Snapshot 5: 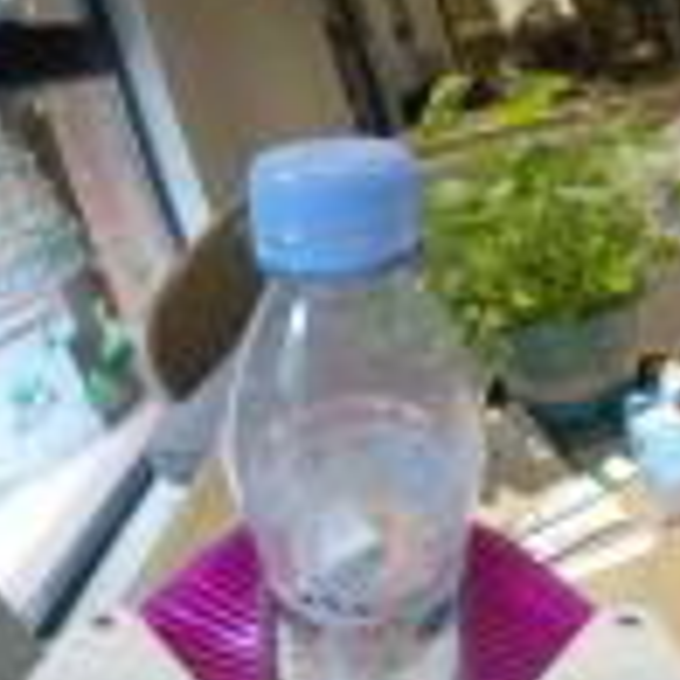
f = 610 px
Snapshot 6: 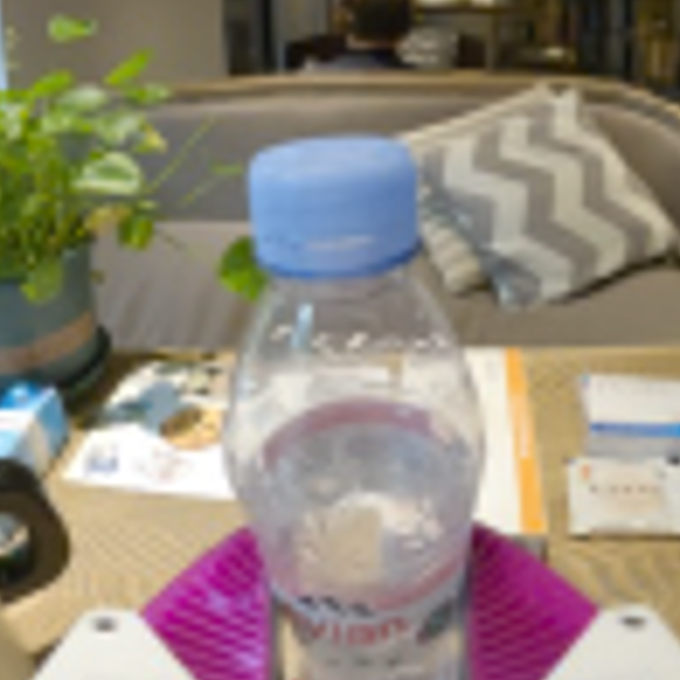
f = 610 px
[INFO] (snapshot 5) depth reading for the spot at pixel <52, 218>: 129cm
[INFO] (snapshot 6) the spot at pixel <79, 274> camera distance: 42cm
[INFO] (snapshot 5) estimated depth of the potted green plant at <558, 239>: 41cm
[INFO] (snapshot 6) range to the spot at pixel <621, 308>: 97cm
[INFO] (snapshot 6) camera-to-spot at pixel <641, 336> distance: 91cm
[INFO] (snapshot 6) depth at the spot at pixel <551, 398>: 42cm
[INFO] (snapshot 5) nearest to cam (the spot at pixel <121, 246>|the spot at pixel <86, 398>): the spot at pixel <86, 398>
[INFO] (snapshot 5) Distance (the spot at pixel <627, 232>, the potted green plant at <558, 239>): 5cm
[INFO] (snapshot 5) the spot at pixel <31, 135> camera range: 123cm
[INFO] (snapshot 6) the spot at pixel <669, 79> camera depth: 509cm
